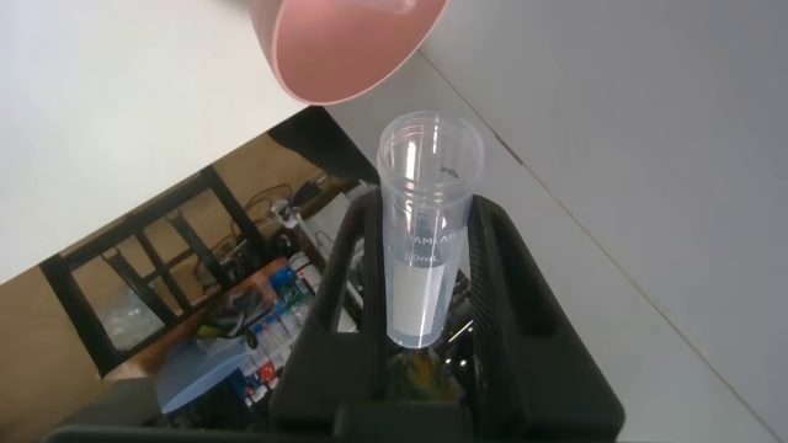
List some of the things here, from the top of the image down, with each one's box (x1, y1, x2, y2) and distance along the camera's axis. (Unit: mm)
pink cup: [250, 0, 448, 105], 305 mm
black metal frame: [41, 166, 270, 377], 766 mm

